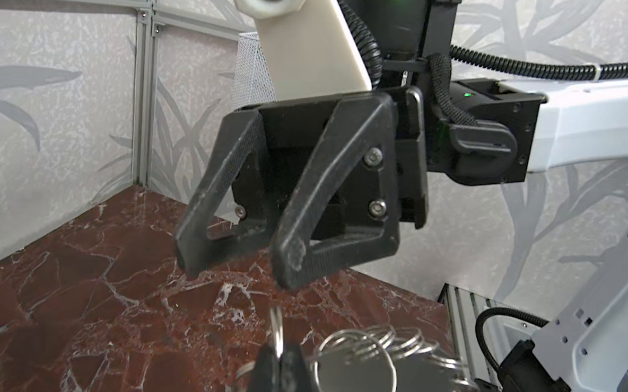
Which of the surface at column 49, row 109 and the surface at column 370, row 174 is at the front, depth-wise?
surface at column 370, row 174
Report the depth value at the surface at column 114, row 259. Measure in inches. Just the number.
23.2
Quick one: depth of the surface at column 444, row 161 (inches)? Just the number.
9.5
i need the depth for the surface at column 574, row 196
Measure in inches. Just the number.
26.1
